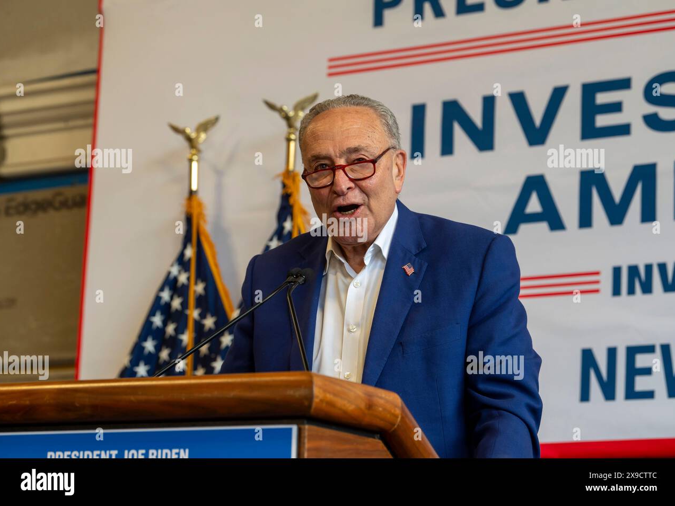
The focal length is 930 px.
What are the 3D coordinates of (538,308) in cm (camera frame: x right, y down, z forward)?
(85, 23, 390)

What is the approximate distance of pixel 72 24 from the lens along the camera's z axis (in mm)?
5768

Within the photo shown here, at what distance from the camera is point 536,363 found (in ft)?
8.16

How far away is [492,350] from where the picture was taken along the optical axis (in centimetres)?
243

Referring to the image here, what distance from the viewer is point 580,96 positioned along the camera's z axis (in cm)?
405

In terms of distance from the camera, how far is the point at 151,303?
15.7 feet

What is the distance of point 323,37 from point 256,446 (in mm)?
3391

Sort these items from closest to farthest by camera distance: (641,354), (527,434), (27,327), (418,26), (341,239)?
(527,434) → (341,239) → (641,354) → (418,26) → (27,327)

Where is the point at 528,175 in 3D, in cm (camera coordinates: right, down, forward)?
(84, -34, 406)

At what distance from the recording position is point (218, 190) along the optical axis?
4763mm

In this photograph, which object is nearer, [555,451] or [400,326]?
[400,326]

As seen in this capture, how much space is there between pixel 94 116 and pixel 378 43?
5.88ft

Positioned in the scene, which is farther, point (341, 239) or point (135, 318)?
point (135, 318)

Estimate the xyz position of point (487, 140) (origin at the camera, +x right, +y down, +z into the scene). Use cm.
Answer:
(68, -51, 418)

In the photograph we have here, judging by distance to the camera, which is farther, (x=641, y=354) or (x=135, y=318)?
(x=135, y=318)

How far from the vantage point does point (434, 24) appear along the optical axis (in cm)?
442

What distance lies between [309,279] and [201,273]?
6.86 feet

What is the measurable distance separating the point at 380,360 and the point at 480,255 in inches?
17.0

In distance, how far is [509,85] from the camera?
165 inches

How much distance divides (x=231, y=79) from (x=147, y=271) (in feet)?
3.59

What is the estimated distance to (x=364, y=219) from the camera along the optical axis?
9.06ft

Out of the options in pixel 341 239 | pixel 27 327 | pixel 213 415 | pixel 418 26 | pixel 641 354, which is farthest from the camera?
pixel 27 327

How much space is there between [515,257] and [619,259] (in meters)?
1.28
